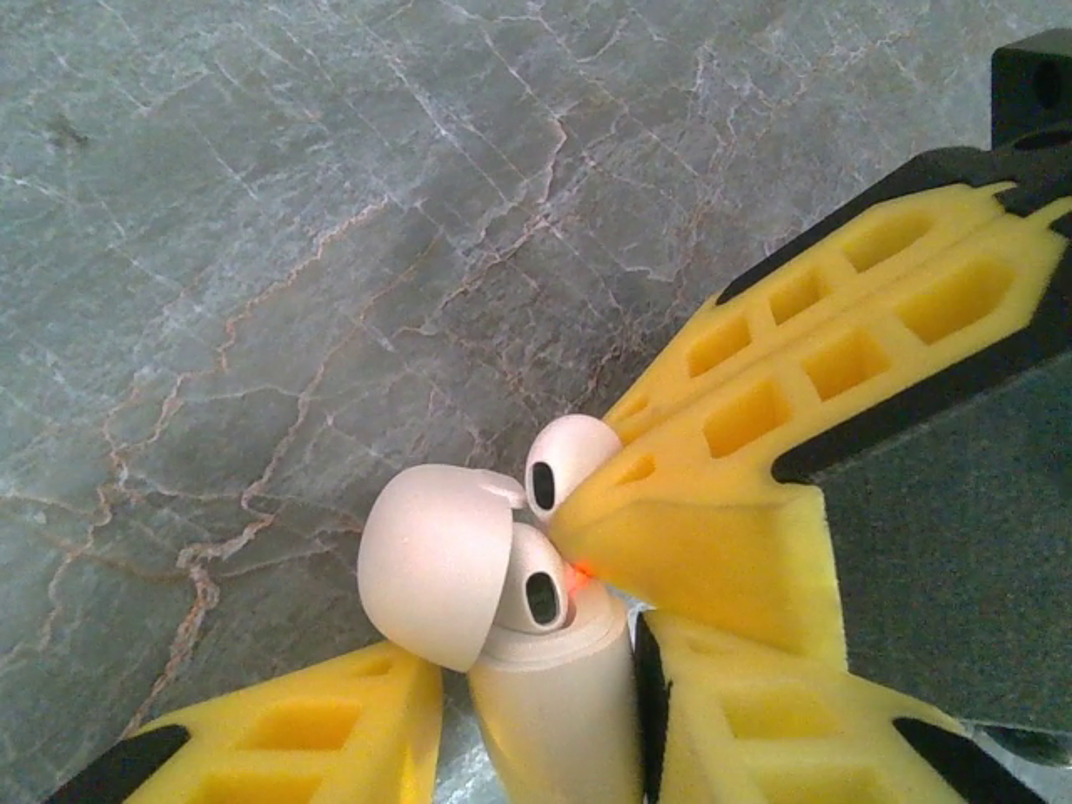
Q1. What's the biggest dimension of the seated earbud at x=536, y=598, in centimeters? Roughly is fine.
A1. 1 cm

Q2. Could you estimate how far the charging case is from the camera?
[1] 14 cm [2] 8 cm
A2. [2]

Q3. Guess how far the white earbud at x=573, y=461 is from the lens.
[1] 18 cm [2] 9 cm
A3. [2]

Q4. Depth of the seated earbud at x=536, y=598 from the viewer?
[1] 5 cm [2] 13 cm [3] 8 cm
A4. [3]

